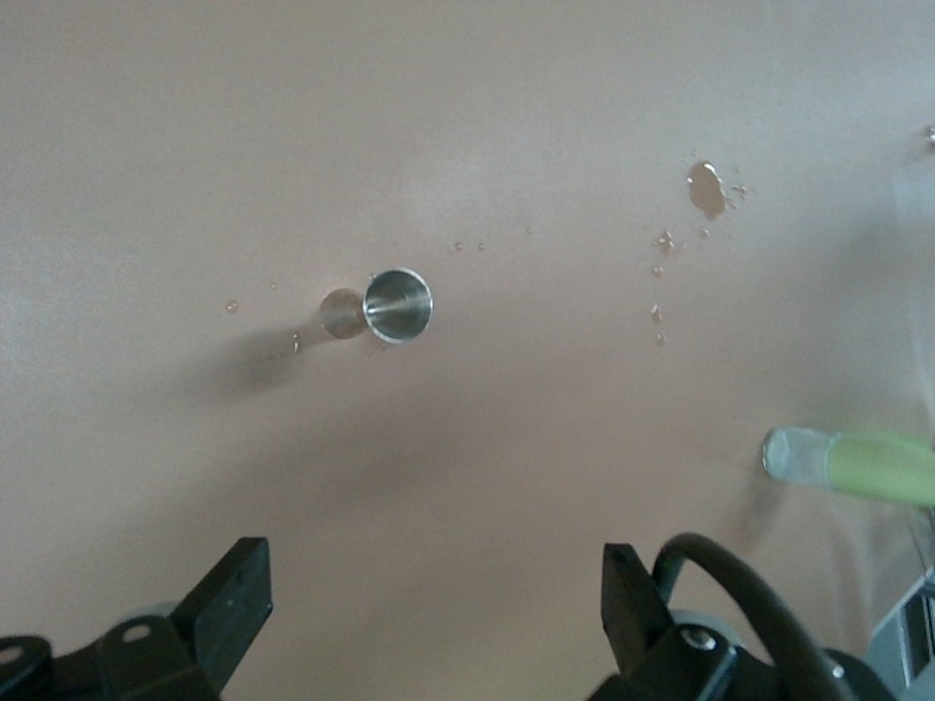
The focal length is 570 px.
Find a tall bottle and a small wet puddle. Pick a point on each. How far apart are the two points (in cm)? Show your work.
Tall bottle: at (862, 465), depth ≈ 64.9 cm
Small wet puddle: at (704, 190), depth ≈ 68.6 cm
Gap across the image ≈ 36.9 cm
Depth gap = 68.6 − 64.9 = 3.7 cm
Total distance = √(gap across the image² + depth gap²) = √(36.9² + 3.7²) = 37.1 cm
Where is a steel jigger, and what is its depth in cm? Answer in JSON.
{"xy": [383, 307], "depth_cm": 37.8}
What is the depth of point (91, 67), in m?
0.378
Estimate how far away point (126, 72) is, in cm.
38.7
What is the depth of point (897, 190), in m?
0.924
